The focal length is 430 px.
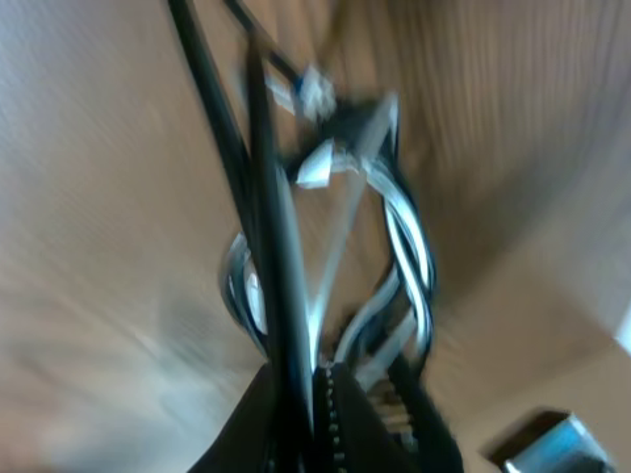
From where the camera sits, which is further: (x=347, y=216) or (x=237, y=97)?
(x=347, y=216)

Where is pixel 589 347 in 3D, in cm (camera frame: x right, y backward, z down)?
(48.7, -76.3, 19.8)

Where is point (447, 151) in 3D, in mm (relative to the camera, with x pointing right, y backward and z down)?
(90, -293, -58)

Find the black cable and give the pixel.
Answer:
(233, 171)

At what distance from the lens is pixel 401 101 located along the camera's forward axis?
0.825 ft

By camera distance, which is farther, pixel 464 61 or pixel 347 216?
pixel 347 216

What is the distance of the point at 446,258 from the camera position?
38.5cm

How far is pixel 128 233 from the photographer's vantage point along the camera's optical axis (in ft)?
0.80

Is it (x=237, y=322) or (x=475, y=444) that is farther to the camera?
(x=475, y=444)

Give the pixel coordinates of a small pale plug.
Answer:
(317, 160)

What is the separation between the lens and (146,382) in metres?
0.35

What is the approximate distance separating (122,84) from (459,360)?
1.738 ft

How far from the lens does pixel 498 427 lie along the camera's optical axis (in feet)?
2.57

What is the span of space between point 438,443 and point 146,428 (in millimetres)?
333

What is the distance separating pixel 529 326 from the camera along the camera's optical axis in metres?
0.58

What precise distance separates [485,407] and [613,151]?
0.58 meters

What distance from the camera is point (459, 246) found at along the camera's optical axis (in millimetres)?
381

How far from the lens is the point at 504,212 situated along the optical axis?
36.8cm

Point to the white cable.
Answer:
[410,250]

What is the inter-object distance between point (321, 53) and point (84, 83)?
0.11 m
